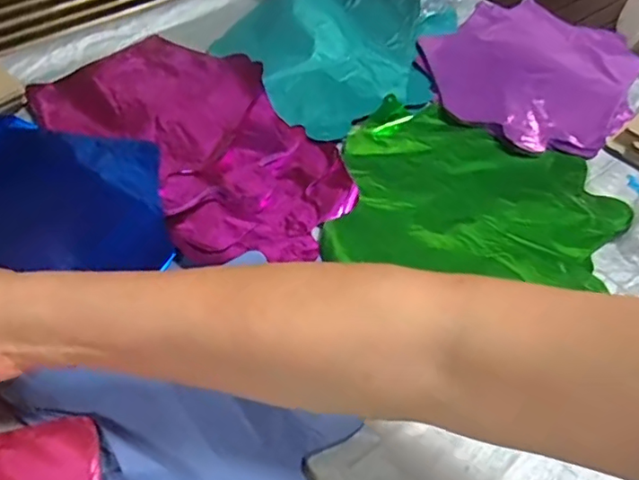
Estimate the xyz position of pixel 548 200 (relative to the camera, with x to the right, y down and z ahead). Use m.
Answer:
(0.202, -0.034, 0.507)

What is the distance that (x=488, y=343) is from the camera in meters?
0.248

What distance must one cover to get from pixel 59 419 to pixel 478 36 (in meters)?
0.604

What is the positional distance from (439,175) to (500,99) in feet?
0.406

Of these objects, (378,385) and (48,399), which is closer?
(378,385)

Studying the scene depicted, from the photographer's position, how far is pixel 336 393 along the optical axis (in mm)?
281

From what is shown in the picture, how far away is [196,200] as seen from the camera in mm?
505

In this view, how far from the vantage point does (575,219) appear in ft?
1.608

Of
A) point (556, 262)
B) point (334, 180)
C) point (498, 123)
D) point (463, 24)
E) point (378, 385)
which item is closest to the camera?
point (378, 385)

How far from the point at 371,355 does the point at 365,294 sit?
0.093 ft

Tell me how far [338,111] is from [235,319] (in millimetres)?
364

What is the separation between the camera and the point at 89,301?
0.968 ft

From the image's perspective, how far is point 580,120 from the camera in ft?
1.961

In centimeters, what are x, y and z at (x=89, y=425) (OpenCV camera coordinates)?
(-14.8, 11.9, 37.1)

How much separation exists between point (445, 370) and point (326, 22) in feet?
1.618

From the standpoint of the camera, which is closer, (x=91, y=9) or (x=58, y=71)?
(x=58, y=71)

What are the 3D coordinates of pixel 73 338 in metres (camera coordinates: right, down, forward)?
(-0.129, 0.052, 0.303)

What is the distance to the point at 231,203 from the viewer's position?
1.673 ft

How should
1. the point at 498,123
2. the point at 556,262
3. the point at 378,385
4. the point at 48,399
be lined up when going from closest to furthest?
the point at 378,385 → the point at 48,399 → the point at 556,262 → the point at 498,123

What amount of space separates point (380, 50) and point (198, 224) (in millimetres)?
298

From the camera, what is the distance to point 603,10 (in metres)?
1.931

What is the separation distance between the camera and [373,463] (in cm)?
36.8

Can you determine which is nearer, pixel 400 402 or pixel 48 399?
pixel 400 402
